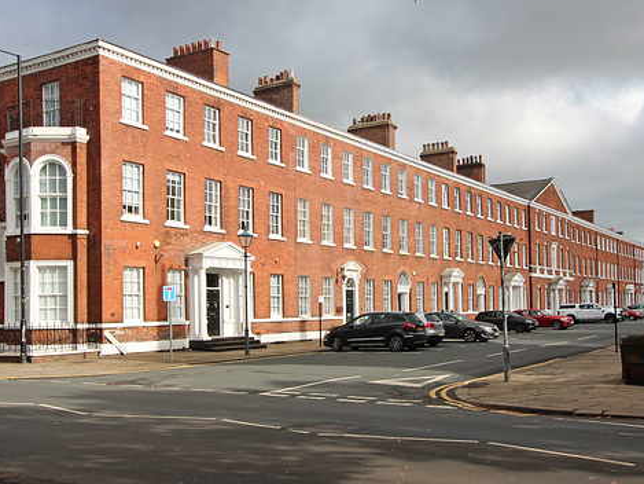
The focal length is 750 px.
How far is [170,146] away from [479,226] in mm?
37214

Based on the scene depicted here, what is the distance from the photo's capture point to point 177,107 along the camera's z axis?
101ft

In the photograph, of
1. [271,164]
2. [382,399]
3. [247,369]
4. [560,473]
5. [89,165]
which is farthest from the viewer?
[271,164]

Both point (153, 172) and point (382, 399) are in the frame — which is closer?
point (382, 399)

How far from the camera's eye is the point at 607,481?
25.7 feet

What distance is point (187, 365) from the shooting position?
78.6ft

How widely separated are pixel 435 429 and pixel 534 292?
6603cm

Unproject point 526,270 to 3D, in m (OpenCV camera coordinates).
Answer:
(19.47, 2.68, 72.60)

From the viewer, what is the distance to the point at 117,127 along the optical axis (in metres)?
27.7

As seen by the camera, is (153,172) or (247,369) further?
(153,172)

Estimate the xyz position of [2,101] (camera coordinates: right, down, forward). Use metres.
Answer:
(-12.89, -5.68, 29.56)

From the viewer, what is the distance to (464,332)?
118ft

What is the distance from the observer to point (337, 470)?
805cm

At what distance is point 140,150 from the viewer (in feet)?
94.3

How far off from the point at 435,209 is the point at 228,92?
24.7 metres

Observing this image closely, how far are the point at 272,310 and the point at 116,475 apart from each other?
27945 mm

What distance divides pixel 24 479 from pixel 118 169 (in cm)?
2140

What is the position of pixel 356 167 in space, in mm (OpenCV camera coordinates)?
(1998, -4380, 44013)

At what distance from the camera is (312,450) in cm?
923

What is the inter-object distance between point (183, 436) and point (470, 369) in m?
13.4

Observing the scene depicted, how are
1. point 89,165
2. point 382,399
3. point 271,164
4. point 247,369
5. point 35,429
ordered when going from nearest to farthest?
point 35,429, point 382,399, point 247,369, point 89,165, point 271,164

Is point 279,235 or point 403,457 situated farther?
point 279,235

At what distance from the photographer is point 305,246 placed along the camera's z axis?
1520 inches
